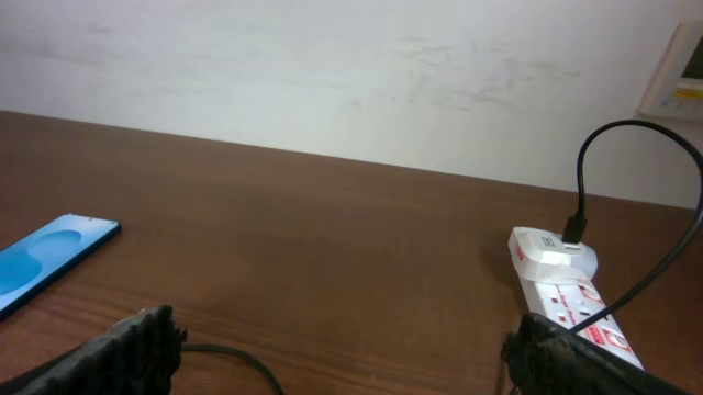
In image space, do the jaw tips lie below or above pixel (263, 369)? above
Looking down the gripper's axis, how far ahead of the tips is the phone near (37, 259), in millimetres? 211 mm
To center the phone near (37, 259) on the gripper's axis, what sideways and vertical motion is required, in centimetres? 30.1 cm to the left and 12.6 cm down
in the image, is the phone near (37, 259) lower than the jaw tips no
